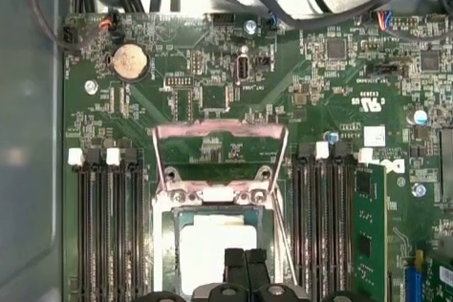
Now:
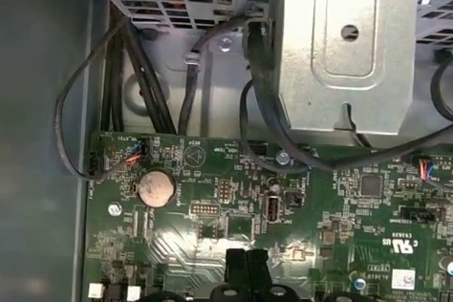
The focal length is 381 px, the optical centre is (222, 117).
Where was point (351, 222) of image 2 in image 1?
[320, 84]
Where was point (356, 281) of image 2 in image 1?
[329, 136]
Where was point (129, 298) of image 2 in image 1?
[109, 162]
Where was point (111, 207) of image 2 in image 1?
[87, 85]
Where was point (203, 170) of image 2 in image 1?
[174, 44]
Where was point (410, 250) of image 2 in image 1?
[378, 108]
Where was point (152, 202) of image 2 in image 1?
[127, 73]
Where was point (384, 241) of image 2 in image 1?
[353, 100]
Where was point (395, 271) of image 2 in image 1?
[366, 129]
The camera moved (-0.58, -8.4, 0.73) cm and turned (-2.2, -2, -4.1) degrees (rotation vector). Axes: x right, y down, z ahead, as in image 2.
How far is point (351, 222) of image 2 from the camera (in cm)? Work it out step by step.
In image 1: (320, 84)
Lens distortion: small
With the camera's turn undone = (320, 84) rotated by (2.2, 2, 4.1) degrees = (337, 77)
Shift in y = 77 − 222 = -145 px
Pixels from centre = 77 − 117 = -40 px
Depth = (focal length × move down − pixels from centre × move ahead) ÷ shift = (381 × (-8.4) − (-40) × 0.73) ÷ (-145) = (-3200.4 − (-29.2)) ÷ (-145) = -3171.2 ÷ (-145) = 21.9 cm
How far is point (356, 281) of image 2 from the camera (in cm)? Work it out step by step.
In image 1: (329, 136)
Lens distortion: small
With the camera's turn undone = (329, 136) rotated by (2.2, 2, 4.1) degrees = (342, 130)
Shift in y = 130 − 281 = -151 px
Pixels from centre = 130 − 117 = 13 px
Depth = (focal length × move down − pixels from centre × move ahead) ÷ shift = (381 × (-8.4) − 13 × 0.73) ÷ (-151) = (-3200.4 − 9.49) ÷ (-151) = -3209.89 ÷ (-151) = 21.3 cm
